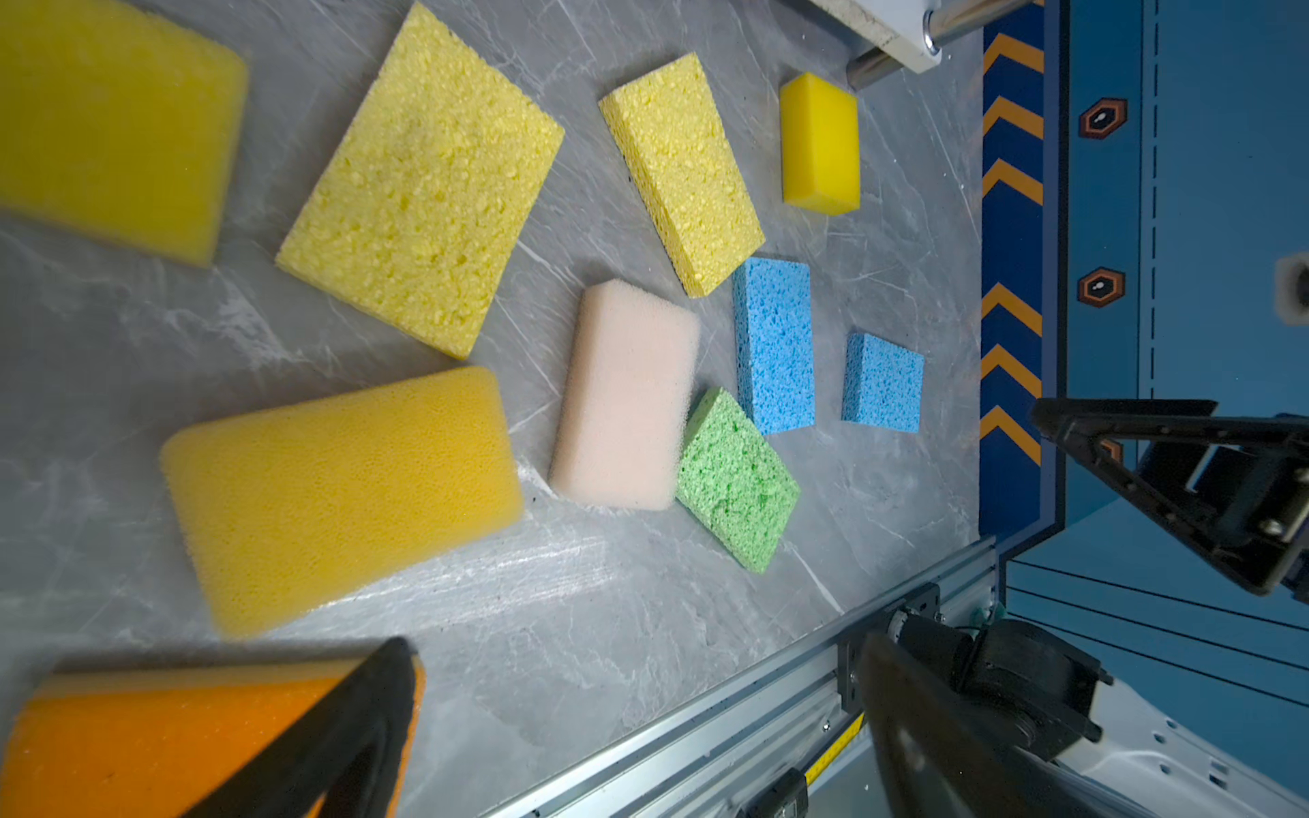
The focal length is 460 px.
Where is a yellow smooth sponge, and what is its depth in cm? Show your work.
Pixel: (320, 492)
Opposite edges: (321, 399), (377, 579)
Span in pixels = √((377 - 321)² + (579 - 399)²) = 189 px
Actual span ≈ 6.8 cm
Distance = focal length × actual span / span in pixels = 460 × 6.8 / 189 = 16.6 cm
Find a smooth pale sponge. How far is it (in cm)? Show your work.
Pixel: (638, 336)
Opposite edges: (566, 385), (688, 407)
Span in pixels = √((688 - 566)² + (407 - 385)²) = 124 px
Actual span ≈ 7.3 cm
Distance = focal length × actual span / span in pixels = 460 × 7.3 / 124 = 27.1 cm
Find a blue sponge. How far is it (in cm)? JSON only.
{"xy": [770, 285], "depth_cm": 34.1}
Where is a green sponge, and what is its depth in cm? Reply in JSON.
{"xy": [738, 489], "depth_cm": 31.4}
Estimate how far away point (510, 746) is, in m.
0.241
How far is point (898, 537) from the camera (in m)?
0.490
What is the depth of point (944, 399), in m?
0.554
